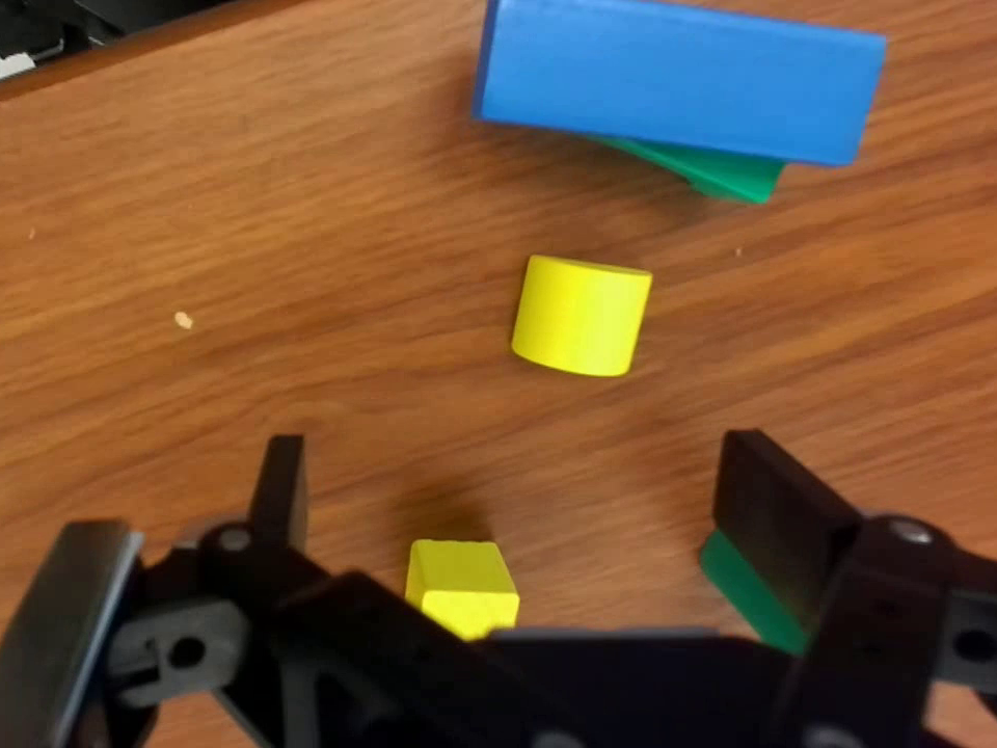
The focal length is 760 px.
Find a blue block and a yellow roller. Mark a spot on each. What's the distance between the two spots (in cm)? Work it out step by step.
Blue block: at (677, 84), depth ≈ 16.1 cm
Yellow roller: at (581, 318), depth ≈ 20.8 cm
Gap in the image plane ≈ 4.6 cm
Depth gap = 20.8 − 16.1 = 4.7 cm
Total distance = √(gap in the image plane² + depth gap²) = √(4.6² + 4.7²) = 6.6 cm
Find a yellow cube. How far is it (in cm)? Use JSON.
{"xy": [458, 582], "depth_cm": 21.7}
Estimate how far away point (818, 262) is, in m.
0.224
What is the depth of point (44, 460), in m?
0.233
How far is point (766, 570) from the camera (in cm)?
14.3
